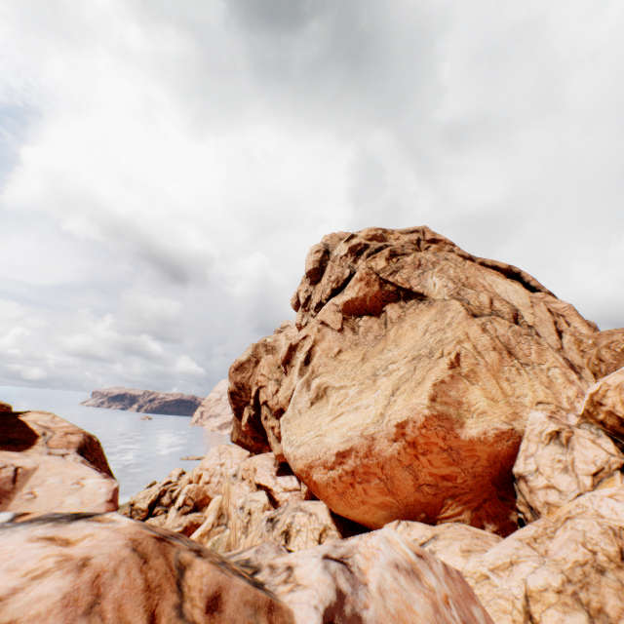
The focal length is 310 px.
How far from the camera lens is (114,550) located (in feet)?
10.3

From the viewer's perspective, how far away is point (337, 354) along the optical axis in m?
21.4

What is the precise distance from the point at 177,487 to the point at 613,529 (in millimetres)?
53796

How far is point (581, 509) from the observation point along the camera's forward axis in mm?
9898

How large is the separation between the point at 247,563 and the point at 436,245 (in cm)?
3340

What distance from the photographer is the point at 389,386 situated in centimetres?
1712

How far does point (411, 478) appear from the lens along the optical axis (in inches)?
571

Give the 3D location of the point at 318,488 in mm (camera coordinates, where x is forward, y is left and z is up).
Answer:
(14594, -296, -8277)

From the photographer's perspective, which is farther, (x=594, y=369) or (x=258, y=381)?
(x=258, y=381)

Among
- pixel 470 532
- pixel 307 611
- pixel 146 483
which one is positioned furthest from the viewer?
pixel 146 483

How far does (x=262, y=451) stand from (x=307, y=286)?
2419 centimetres

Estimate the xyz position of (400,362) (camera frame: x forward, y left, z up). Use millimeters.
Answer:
(18594, -5259, -2992)

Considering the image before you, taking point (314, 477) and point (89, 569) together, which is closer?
point (89, 569)

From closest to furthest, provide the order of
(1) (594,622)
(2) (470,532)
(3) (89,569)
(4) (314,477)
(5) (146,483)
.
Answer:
(3) (89,569)
(1) (594,622)
(2) (470,532)
(4) (314,477)
(5) (146,483)

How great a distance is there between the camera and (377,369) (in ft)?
61.8

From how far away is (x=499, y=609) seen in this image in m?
8.07

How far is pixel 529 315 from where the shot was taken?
73.5 feet

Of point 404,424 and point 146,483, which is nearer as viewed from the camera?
point 404,424

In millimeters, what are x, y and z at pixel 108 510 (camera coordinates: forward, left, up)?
(17578, 11453, -11179)

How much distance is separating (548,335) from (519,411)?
9.10 m

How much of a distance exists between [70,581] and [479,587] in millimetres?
10770

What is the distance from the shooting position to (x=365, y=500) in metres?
14.4

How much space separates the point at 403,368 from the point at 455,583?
12.7 m
